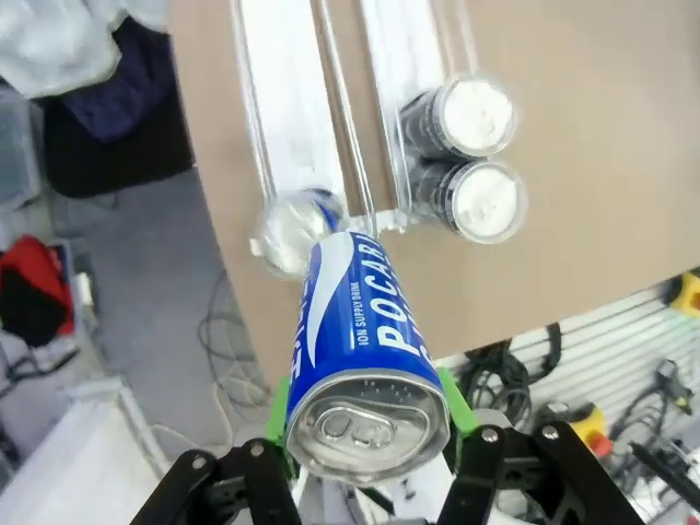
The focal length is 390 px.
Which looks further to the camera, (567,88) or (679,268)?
(679,268)

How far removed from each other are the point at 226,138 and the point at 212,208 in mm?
71

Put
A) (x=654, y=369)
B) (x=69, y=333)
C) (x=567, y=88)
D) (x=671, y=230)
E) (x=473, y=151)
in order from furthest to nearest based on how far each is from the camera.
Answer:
(x=69, y=333) > (x=654, y=369) > (x=671, y=230) > (x=567, y=88) > (x=473, y=151)

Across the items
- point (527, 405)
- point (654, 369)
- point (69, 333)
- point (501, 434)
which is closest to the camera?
point (501, 434)

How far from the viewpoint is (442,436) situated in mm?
114

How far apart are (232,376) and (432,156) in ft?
4.25

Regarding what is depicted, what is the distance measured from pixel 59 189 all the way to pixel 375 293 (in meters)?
1.02

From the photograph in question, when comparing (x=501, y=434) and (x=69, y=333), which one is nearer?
(x=501, y=434)

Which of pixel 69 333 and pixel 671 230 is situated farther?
pixel 69 333

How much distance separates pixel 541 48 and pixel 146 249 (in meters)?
1.31

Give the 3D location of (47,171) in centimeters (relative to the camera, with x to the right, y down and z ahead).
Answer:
(-79.3, -28.6, 76.0)

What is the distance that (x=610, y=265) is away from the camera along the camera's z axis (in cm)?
44.2

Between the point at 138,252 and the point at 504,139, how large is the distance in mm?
1338

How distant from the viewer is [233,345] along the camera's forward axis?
1368mm

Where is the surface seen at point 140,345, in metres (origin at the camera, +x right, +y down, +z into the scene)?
(-0.827, 0.235, 1.336)

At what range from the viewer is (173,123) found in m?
0.79

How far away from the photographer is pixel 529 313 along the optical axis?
0.45 m

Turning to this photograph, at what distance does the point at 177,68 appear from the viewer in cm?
32.6

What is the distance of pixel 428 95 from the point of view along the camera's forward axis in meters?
0.26

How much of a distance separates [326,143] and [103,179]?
2.427 feet

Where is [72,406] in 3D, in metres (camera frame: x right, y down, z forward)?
(-1.242, 0.535, 1.347)

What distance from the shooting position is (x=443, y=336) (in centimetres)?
44.1

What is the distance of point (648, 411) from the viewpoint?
27.84 inches
